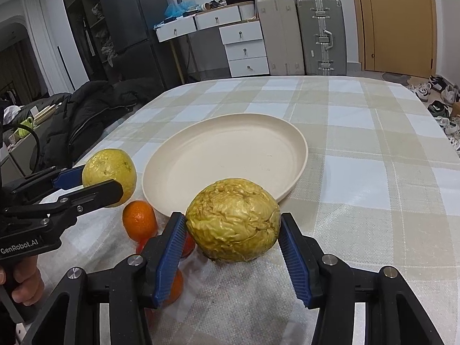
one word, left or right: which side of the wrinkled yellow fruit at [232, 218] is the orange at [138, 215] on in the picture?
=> Left.
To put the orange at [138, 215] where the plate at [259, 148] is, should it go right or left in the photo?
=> Right.
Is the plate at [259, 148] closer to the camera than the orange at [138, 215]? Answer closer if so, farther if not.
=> Farther.
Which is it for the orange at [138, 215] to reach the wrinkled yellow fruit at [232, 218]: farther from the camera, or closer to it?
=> Closer.
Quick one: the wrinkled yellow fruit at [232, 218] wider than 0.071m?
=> No.
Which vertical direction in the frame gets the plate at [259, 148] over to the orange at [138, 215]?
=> Down.
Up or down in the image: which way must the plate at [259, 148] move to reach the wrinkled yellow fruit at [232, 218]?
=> Down.
